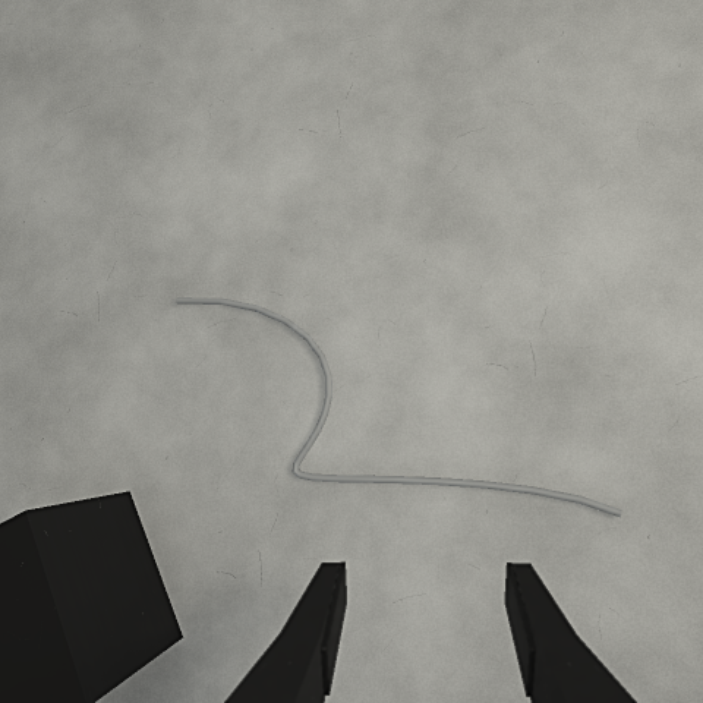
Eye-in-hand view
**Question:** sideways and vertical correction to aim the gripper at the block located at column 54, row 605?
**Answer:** Left 0.129 m, then down 0.035 m

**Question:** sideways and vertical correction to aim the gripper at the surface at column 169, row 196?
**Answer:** Left 0.132 m, then up 0.107 m

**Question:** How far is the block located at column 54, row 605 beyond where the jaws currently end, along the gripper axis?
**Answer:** 0.029 m

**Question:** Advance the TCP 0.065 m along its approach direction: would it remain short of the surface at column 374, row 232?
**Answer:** Yes

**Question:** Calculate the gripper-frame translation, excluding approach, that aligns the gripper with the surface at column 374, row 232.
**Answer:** Left 0.024 m, then up 0.090 m

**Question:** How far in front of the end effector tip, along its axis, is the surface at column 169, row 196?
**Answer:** 0.153 m

